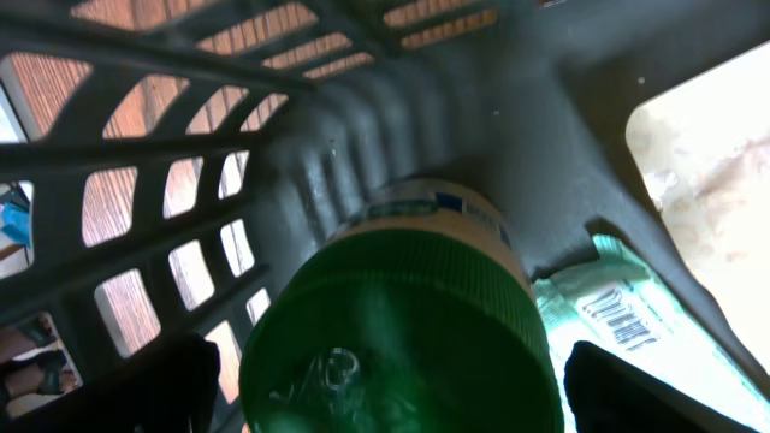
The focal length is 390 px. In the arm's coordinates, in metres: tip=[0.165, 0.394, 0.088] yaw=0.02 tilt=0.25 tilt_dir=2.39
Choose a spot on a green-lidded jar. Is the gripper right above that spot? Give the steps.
Green-lidded jar: at (397, 347)
Where the gripper would land: (382, 355)
Error right in the picture: about 0.006 m
Error up in the picture: about 0.016 m
Picture right, in the arm's axes = (cos(yaw), sin(yaw)) = (cos(0.02), sin(0.02)) = (1.000, 0.020)
Picture up, in the arm's axes = (-sin(yaw), cos(yaw)) = (-0.020, 1.000)
Move = error right * picture right + error up * picture up = 0.006 * (1.000, 0.020) + 0.016 * (-0.020, 1.000) = (0.006, 0.016) m
Goal = tip + move = (0.165, 0.394) + (0.006, 0.016) = (0.171, 0.410) m
Length of the move = sqrt(0.006^2 + 0.016^2) = 0.017 m
Lined up (within 0.02 m)? 0.017 < 0.02, so yes
